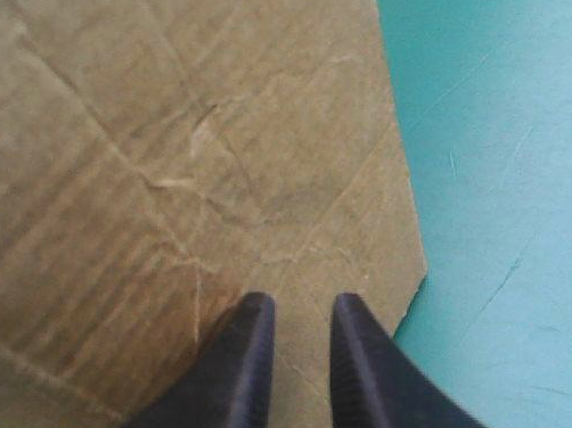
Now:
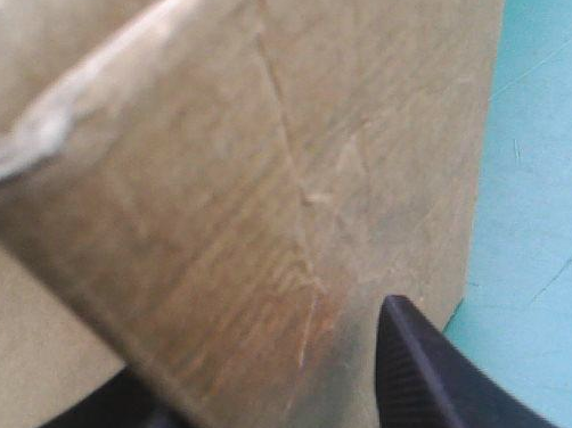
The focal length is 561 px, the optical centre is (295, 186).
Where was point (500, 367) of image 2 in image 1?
[456, 385]
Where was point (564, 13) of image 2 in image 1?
[485, 22]
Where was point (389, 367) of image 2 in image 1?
on the gripper
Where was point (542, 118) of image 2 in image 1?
[474, 128]
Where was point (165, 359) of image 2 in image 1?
on the gripper
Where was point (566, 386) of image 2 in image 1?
[522, 397]
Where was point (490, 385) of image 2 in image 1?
on the gripper
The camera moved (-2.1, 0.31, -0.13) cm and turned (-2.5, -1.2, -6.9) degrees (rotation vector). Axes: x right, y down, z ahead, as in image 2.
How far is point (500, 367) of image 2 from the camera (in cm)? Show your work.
Match in image 1: (456, 385)
Lens distortion: small
Corrected for the turn = (456, 385) rotated by (2.5, 1.2, 6.9) degrees = (443, 377)
Disparity in x = 443 − 500 = -57 px
Pixels from centre = 443 − 295 = 148 px
Depth = (focal length × move right − pixels from centre × move ahead) ÷ disparity = (561 × (-2.1) − 148 × (-0.13)) ÷ (-57) = (-1178.1 − (-19.24)) ÷ (-57) = -1158.86 ÷ (-57) = 20.3 cm
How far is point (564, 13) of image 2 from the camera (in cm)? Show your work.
Match in image 1: (485, 22)
Lens distortion: small
Corrected for the turn = (485, 22) rotated by (2.5, 1.2, 6.9) degrees = (521, 19)
Disparity in x = 521 − 564 = -43 px
Pixels from centre = 521 − 295 = 226 px
Depth = (focal length × move right − pixels from centre × move ahead) ÷ disparity = (561 × (-2.1) − 226 × (-0.13)) ÷ (-43) = (-1178.1 − (-29.38)) ÷ (-43) = -1148.72 ÷ (-43) = 26.7 cm
